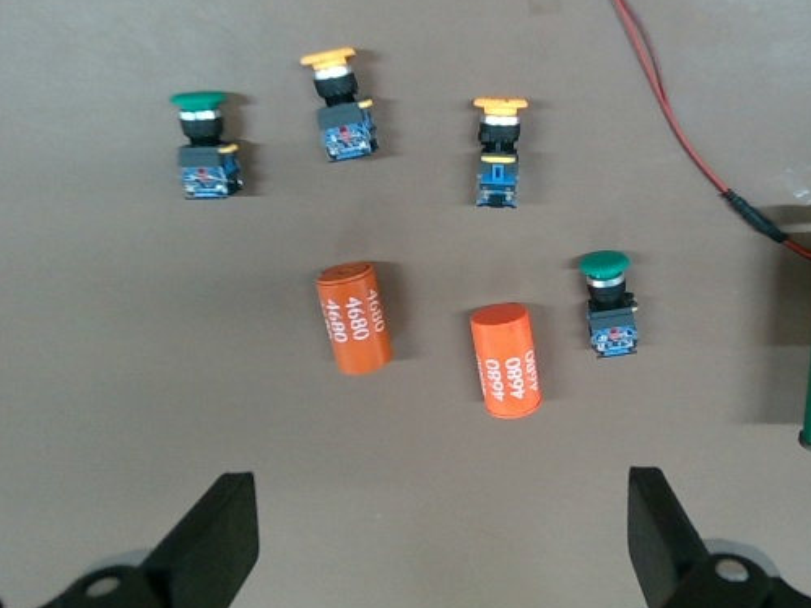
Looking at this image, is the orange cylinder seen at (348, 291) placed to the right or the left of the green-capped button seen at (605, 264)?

Left.

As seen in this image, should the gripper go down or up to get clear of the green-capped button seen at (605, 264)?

Down.

